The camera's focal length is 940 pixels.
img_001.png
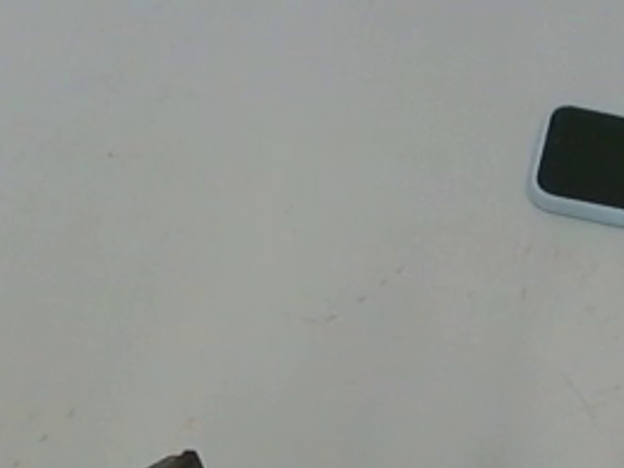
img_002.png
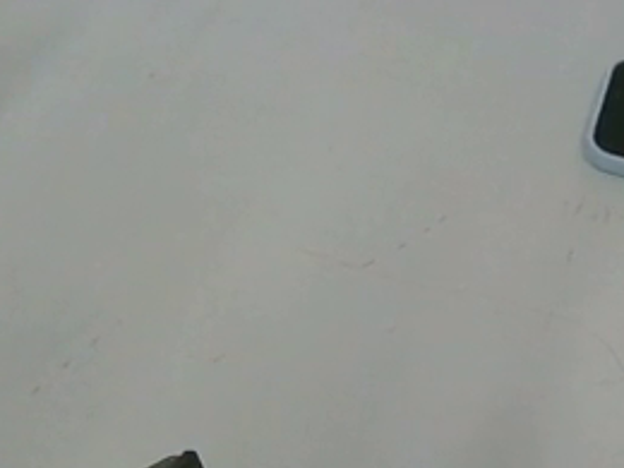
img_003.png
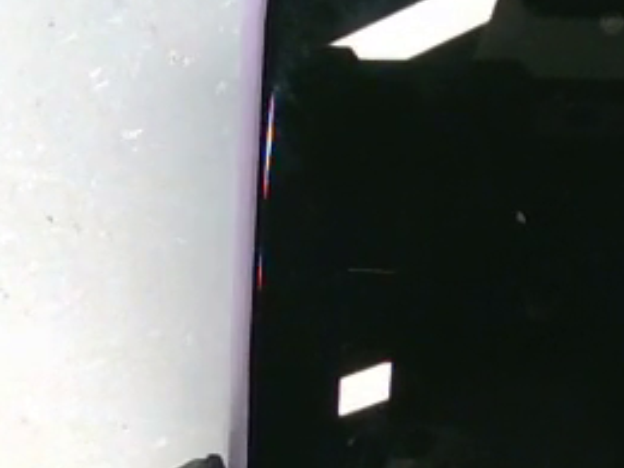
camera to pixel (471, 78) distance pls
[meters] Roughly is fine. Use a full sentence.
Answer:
The scene depth at pixel (471, 78) is 0.12 m.
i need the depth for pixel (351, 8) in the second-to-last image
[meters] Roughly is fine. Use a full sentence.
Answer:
Seen from the camera, pixel (351, 8) in the second-to-last image lies at a depth of 0.55 m.
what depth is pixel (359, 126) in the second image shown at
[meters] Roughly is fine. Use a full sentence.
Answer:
Relative to the camera, pixel (359, 126) in the second image shown sits at a depth of 0.50 m.
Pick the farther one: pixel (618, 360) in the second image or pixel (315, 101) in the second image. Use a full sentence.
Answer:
Between pixel (618, 360) in the second image and pixel (315, 101) in the second image, the object deeper in the scene is pixel (315, 101) in the second image.
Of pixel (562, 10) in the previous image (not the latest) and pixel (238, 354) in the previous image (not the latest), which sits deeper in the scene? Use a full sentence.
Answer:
Of the pair pixel (562, 10) in the previous image (not the latest) and pixel (238, 354) in the previous image (not the latest), the one farther out is pixel (562, 10) in the previous image (not the latest).
